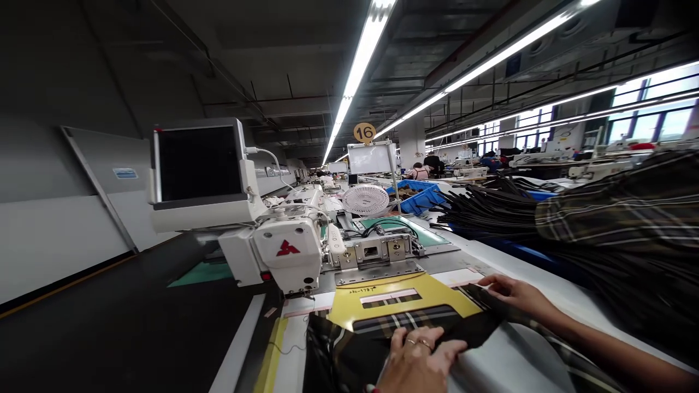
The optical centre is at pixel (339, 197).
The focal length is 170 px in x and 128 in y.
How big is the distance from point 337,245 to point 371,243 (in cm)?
15.6

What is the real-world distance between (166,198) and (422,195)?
56.60 inches

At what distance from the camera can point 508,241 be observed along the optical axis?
57.6 cm

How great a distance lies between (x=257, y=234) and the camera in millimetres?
283

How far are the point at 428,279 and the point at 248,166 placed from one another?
50.8cm

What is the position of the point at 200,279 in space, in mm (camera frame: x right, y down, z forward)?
(-443, 346, 554)

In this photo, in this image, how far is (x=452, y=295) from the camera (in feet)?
1.178

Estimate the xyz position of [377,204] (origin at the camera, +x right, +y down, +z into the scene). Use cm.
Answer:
(14.1, 3.1, 64.3)

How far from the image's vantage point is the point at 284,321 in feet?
1.116

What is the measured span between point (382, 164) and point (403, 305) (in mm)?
911

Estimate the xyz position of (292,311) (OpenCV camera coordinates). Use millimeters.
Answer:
(-95, 310, 357)

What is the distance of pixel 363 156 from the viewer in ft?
3.322

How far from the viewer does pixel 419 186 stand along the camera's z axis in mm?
1601

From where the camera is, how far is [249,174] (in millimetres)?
300

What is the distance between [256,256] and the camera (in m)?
0.298

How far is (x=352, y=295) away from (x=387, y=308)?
76 mm

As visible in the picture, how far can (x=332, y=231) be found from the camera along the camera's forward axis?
0.381 m

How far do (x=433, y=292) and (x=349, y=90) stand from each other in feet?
8.295
